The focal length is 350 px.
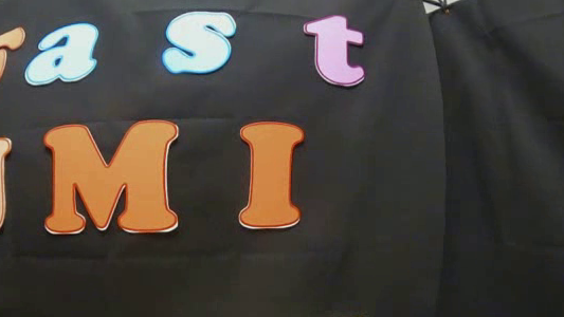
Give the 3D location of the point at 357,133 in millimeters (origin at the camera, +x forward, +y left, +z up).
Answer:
(936, -206, 83)

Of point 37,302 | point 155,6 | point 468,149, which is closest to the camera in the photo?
point 37,302

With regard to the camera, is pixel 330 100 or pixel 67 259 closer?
pixel 67 259

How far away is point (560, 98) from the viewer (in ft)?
2.255

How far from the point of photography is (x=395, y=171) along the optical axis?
94.9 centimetres

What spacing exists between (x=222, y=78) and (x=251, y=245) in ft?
1.616

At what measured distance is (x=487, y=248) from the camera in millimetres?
815

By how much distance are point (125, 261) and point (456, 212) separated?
961 millimetres

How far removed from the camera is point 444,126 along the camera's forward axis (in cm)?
105.5

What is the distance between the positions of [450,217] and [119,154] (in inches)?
38.26

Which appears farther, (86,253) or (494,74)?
(494,74)

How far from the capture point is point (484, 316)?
0.748m

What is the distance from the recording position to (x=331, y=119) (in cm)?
92.1

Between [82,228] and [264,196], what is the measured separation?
471mm

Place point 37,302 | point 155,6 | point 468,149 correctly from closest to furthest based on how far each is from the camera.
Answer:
point 37,302
point 155,6
point 468,149

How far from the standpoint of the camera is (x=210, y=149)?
82.6 centimetres

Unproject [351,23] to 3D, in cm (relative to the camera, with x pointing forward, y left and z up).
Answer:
(100.0, -21.0, 50.1)

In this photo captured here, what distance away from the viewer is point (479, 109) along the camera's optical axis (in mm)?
940

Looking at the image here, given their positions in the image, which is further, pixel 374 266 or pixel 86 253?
pixel 374 266

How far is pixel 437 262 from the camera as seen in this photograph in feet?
3.095

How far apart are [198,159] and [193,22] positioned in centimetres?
44.7

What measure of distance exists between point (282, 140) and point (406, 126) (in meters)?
0.398

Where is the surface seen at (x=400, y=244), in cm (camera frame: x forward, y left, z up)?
(91.5, -34.5, -27.3)
